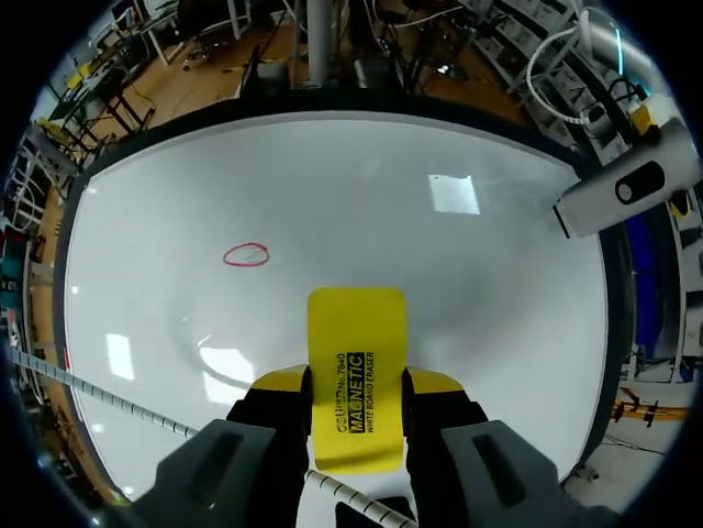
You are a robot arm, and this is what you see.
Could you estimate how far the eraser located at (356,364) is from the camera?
3.7 inches.
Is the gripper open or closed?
Closed on an object
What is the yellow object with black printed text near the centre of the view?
It is a magnetic whiteboard eraser.
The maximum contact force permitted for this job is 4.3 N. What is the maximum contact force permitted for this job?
4.3 N
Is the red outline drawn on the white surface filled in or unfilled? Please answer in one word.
Unfilled
